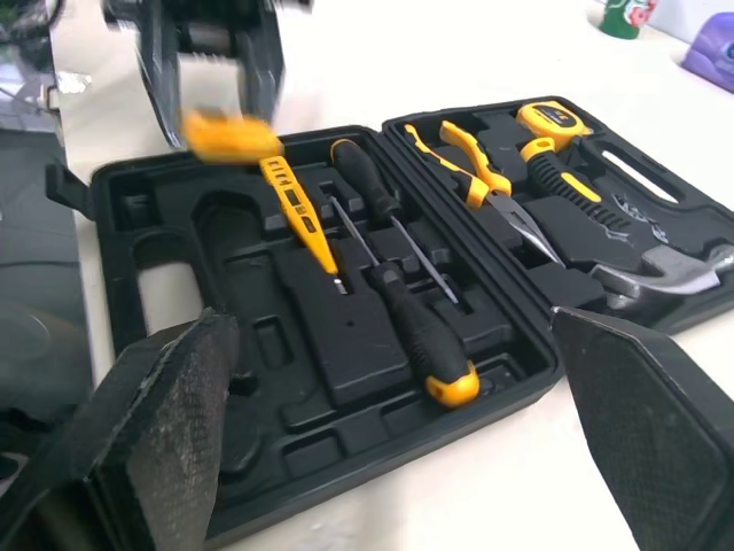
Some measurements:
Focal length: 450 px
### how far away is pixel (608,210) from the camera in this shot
approx. 12 inches

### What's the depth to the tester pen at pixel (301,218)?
approx. 11 inches

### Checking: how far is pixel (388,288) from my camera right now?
approx. 9 inches

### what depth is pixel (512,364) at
approx. 9 inches

